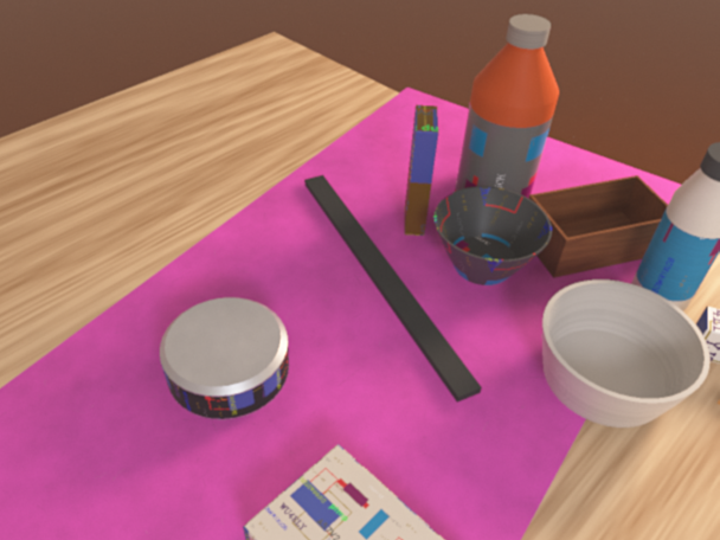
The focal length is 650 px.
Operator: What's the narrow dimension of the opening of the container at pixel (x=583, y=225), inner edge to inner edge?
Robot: 5.5 cm
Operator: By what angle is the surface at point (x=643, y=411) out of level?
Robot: 77 degrees
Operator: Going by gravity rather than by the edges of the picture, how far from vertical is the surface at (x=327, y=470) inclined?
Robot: 90 degrees
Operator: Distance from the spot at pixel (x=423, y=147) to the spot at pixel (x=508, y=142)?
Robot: 7.1 cm
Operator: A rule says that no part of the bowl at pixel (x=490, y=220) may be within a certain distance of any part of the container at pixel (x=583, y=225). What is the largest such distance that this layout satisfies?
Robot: 0.6 cm
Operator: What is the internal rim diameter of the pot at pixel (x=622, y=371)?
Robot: 9.9 cm
